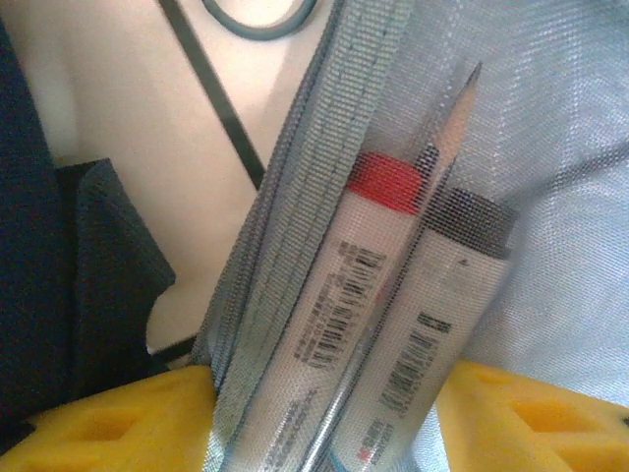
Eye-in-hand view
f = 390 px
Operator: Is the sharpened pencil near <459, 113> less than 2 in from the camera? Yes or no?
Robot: no
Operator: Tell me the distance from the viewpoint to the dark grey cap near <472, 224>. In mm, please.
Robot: 72 mm
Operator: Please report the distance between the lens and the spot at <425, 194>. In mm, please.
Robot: 73 mm
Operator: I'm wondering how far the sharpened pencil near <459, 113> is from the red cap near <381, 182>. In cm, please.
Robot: 2.2 cm
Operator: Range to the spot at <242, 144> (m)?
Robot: 0.083 m
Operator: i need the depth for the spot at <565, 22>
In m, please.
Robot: 0.073 m
